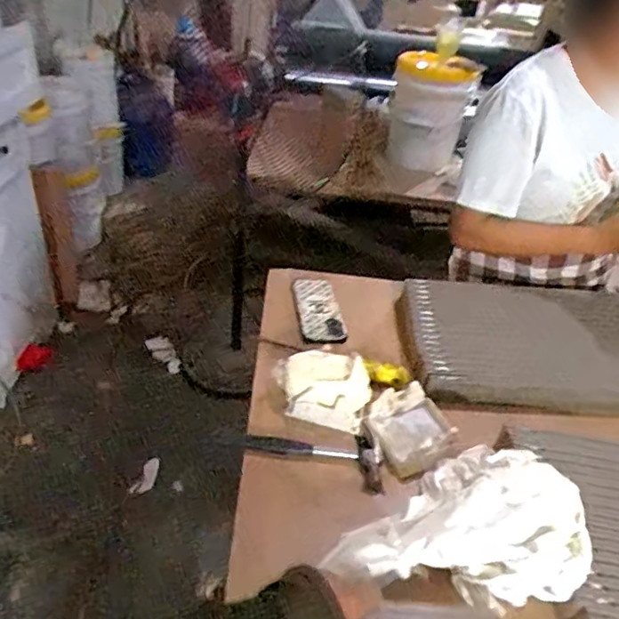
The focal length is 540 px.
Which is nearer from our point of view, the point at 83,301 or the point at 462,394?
the point at 462,394

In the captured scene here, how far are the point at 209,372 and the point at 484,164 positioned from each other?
1.297 meters

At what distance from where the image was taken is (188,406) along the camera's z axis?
1.913 metres

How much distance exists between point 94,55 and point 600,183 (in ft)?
7.575

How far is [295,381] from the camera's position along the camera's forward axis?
30.82 inches

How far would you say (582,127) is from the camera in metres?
0.951

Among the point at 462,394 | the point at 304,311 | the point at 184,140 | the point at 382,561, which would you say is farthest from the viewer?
the point at 184,140

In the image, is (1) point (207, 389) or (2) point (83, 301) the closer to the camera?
(1) point (207, 389)

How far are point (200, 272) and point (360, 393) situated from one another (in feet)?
5.276

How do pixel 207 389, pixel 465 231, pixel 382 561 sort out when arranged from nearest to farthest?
pixel 382 561 → pixel 465 231 → pixel 207 389

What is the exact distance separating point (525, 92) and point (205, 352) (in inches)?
56.24

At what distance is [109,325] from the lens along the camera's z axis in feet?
7.212

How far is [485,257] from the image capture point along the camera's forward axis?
110.6 centimetres

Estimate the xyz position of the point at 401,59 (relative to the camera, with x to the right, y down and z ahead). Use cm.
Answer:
(37.9, -103.2, 223.8)

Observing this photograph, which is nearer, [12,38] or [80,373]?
[12,38]

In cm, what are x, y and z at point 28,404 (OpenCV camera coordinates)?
(-94.8, 32.0, 183.5)

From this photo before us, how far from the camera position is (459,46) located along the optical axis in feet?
6.766

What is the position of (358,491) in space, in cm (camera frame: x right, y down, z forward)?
(6.6, 24.2, 72.2)

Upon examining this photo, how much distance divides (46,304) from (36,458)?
0.658m

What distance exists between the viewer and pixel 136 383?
1.987m

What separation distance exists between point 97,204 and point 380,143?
133.3 centimetres

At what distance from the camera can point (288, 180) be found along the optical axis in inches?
79.43

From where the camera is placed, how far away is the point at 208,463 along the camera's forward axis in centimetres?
176.5
